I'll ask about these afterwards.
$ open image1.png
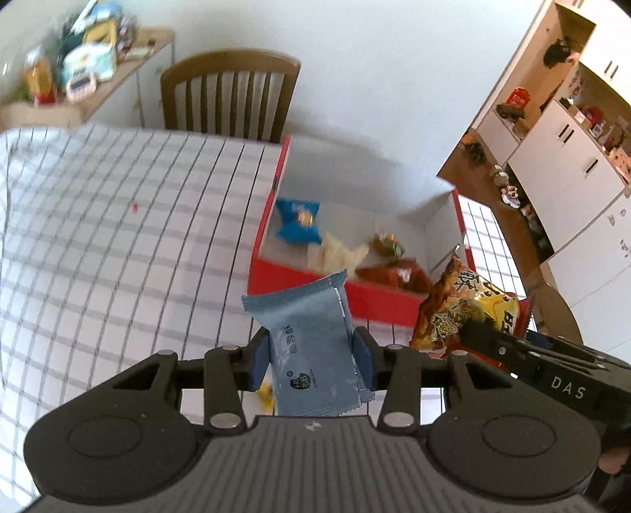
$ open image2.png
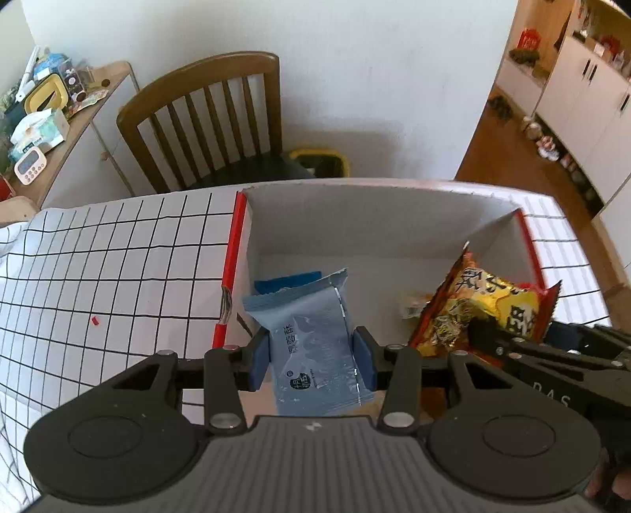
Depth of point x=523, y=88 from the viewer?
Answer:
Approximately 168.2cm
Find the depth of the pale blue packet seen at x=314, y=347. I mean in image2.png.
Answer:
Approximately 13.7cm
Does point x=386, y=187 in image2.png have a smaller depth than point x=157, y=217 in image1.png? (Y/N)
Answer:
Y
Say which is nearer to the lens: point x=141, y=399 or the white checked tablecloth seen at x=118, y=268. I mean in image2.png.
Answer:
Point x=141, y=399
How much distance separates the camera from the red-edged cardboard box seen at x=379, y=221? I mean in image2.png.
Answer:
Approximately 28.5cm
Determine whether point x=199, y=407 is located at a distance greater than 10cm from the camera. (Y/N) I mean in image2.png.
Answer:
Y
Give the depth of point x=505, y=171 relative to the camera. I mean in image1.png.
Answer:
Approximately 217.2cm
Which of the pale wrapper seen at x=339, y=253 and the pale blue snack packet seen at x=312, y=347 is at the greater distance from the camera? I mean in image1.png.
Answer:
The pale wrapper
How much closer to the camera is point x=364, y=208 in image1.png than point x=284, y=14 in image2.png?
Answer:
13.5cm
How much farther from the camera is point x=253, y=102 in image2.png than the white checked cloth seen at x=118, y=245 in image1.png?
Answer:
41.0cm
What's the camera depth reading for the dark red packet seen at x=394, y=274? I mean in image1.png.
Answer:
Approximately 38.6cm
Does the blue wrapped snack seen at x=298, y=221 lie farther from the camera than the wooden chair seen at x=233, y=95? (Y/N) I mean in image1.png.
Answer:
N
